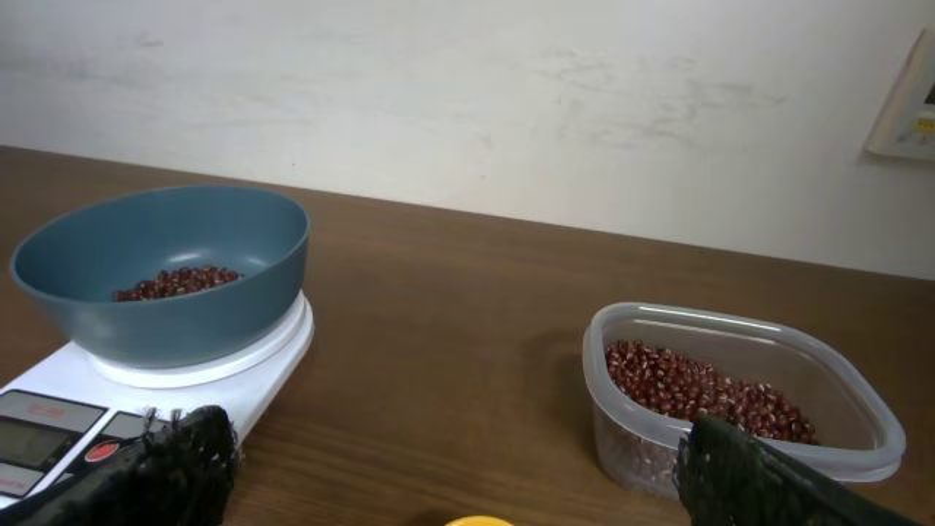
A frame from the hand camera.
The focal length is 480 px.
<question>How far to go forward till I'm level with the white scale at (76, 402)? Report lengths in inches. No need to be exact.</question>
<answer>Close to 6 inches.</answer>
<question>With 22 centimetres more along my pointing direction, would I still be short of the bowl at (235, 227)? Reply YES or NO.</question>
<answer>YES</answer>
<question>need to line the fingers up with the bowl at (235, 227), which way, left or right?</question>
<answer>The answer is left.</answer>
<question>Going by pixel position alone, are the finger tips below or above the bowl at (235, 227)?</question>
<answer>In the photo, the finger tips are below the bowl at (235, 227).</answer>
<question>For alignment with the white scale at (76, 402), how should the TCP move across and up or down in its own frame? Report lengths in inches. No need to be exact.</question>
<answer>The gripper should go 9 inches to the left and 5 inches down.</answer>
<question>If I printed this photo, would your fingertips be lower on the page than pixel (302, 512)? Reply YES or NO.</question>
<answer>NO.</answer>
